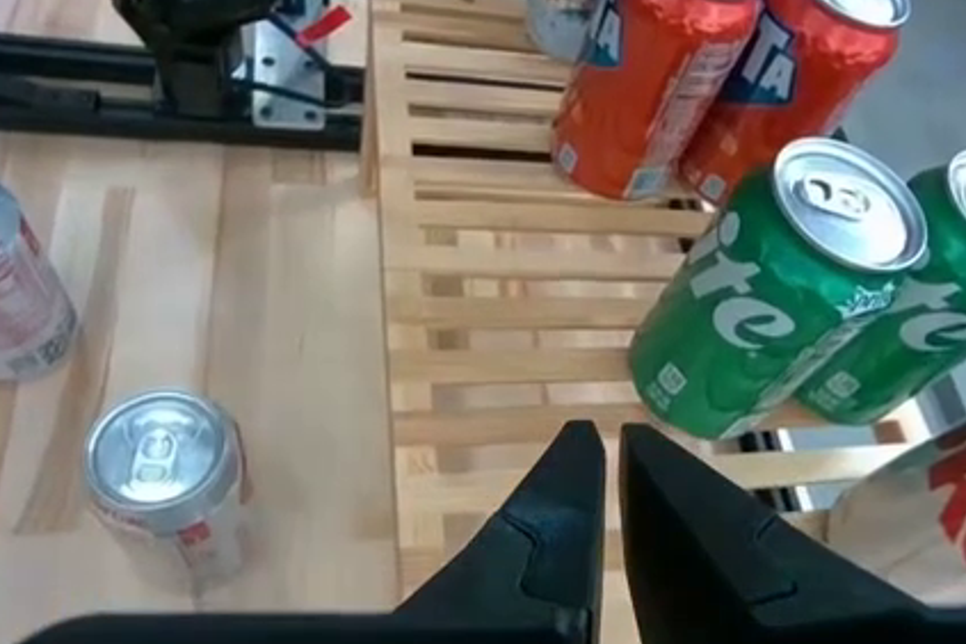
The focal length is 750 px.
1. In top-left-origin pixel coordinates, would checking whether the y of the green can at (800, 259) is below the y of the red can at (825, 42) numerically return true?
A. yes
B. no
B.
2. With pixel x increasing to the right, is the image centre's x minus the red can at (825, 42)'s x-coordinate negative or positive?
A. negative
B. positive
A.
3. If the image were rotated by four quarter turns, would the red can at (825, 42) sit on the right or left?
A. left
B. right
B.
